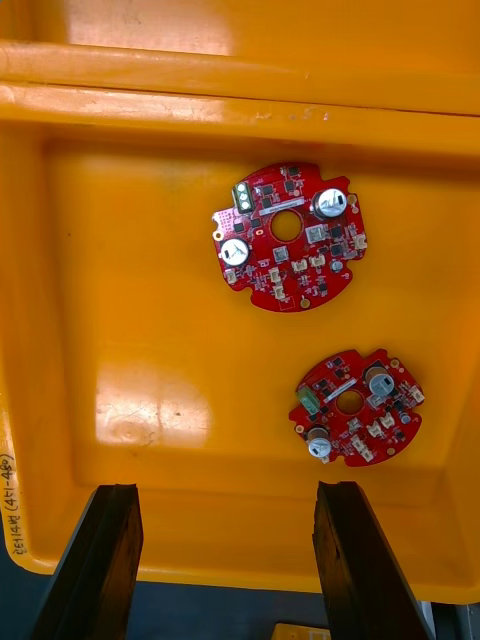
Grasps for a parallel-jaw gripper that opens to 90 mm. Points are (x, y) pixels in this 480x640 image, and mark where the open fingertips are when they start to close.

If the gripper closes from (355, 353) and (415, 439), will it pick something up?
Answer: Yes

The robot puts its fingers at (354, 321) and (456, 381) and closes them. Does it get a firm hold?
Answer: No

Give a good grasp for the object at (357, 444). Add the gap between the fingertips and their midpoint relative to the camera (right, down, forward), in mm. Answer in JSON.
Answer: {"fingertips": [[324, 364], [427, 416]], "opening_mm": 90, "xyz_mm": [105, 58, 281]}

